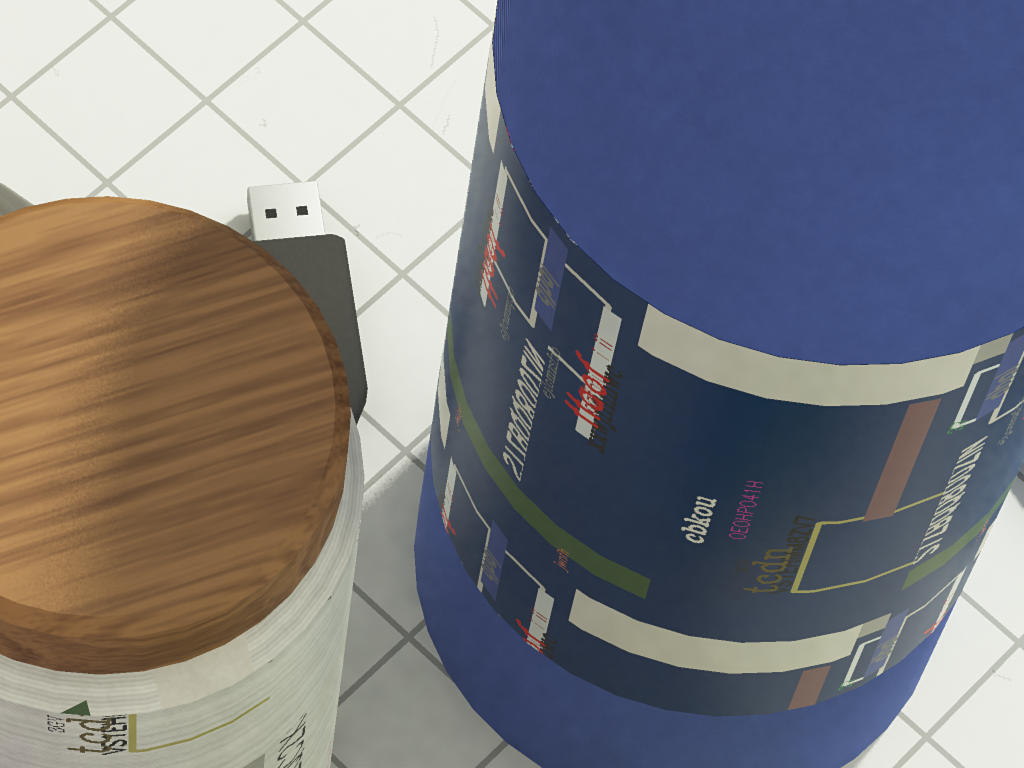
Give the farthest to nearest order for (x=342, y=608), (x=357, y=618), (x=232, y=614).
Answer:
(x=357, y=618)
(x=342, y=608)
(x=232, y=614)

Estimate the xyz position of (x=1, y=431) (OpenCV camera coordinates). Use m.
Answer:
(-0.062, 0.006, 0.468)

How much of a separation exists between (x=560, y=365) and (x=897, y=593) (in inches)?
2.88

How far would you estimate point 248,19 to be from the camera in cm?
67.5

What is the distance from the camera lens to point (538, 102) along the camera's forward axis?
0.471 metres

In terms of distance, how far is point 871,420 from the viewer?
492mm

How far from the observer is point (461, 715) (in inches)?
24.35

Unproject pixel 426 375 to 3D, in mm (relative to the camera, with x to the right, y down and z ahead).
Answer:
(-14, -1, 646)

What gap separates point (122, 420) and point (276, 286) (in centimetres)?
2.7

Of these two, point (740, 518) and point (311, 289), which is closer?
point (740, 518)

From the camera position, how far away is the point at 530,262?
498mm

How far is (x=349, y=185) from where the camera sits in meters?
0.662

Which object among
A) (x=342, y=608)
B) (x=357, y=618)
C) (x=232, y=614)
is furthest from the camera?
(x=357, y=618)

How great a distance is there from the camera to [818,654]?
0.562 m

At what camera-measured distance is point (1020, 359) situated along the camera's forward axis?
0.493 metres

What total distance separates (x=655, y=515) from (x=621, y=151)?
82 millimetres

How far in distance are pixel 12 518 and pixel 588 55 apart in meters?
0.089

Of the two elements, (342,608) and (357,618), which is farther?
(357,618)

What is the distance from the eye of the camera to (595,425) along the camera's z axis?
0.513 metres

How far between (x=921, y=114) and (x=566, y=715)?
19.2 cm

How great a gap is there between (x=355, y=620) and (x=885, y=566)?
0.116 metres

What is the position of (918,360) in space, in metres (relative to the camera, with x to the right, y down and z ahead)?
(0.051, -0.003, 0.478)

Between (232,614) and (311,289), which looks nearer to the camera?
(232,614)
